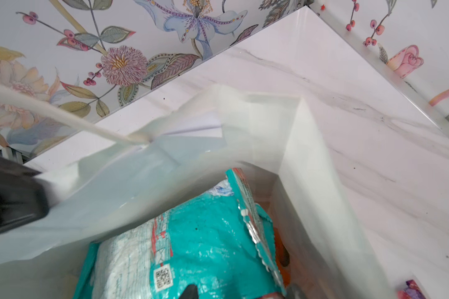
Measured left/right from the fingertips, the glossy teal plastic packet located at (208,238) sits 0.7 in to the left.
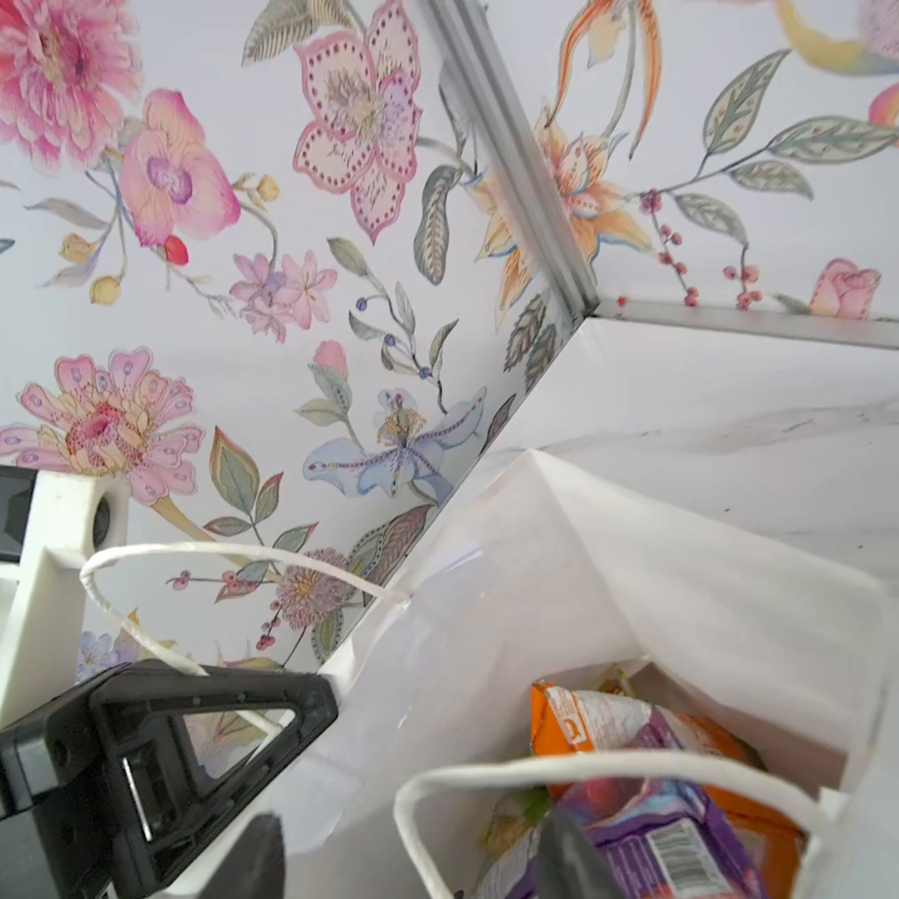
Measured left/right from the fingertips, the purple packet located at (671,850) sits 4.0 in to the right.
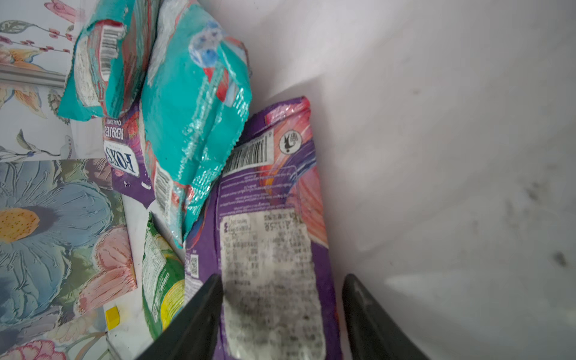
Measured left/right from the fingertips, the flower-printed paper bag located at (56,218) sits 11.4 in to the left.
